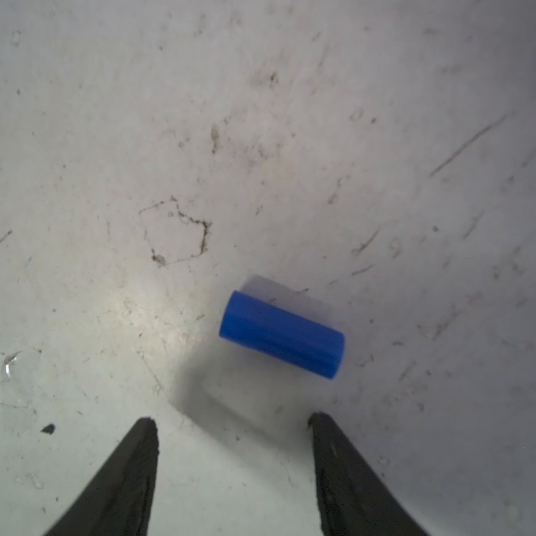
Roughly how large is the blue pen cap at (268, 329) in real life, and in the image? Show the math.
True span ≈ 3.6 cm
Edge pixels: (224, 312), (342, 358)
Span in pixels = √((342 - 224)² + (358 - 312)²) = 127 px
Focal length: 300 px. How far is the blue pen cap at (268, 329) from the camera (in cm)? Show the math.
Distance from the camera = focal length · true span / span in pixels = 300 · 3.6 / 127 = 8.5 cm
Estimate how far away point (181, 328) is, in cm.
10.4
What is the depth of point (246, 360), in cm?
10.0
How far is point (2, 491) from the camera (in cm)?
13.6
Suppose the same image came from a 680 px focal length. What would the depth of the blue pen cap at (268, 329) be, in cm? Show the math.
Distance from the camera = focal length · true span / span in pixels = 680 · 3.6 / 127 = 19.3 cm
